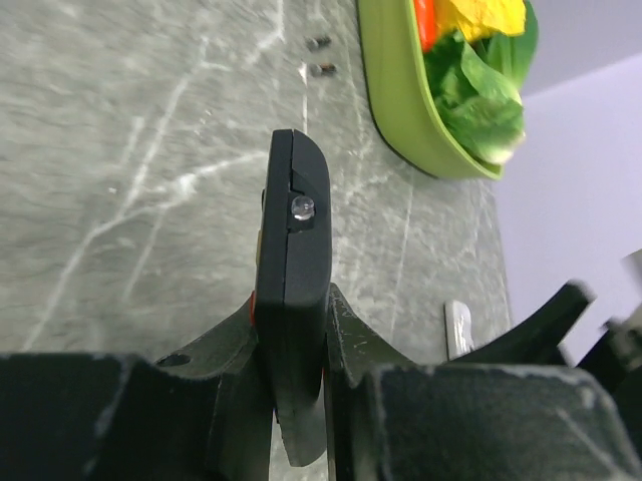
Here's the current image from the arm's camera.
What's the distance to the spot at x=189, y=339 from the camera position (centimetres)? About 22.8cm from the camera.
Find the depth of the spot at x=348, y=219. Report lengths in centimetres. Its depth is about 38.1cm.
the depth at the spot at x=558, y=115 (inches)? 32.3in.
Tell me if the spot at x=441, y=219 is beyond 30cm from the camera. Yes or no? Yes.
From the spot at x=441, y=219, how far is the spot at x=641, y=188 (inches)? They're about 16.8in apart.
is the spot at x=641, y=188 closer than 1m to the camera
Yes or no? Yes.
